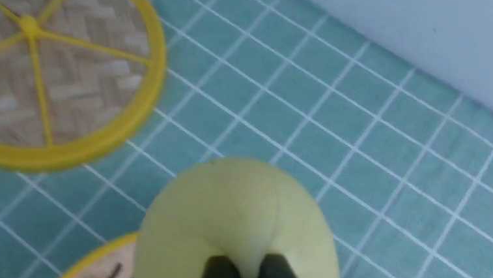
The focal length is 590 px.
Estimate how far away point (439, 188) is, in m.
0.501
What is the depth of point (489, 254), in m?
0.477
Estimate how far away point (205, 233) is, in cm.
12.2
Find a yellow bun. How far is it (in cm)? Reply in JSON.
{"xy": [236, 212], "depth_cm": 12.1}
